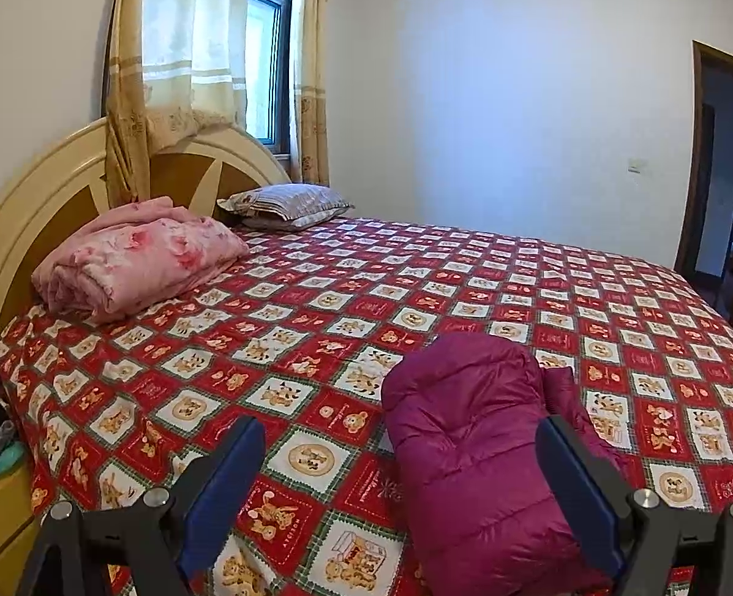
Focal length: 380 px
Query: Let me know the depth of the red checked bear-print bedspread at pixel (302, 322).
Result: approximately 0.75 metres
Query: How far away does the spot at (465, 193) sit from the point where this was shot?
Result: approximately 2.36 metres
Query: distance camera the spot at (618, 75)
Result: approximately 1.69 metres
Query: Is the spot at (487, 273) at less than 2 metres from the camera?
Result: yep
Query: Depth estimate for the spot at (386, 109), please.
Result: approximately 2.33 metres
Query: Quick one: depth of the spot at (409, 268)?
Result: approximately 1.07 metres
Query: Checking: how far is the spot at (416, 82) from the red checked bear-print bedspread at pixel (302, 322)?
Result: approximately 2.12 metres
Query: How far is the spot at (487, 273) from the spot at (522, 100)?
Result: approximately 1.65 metres
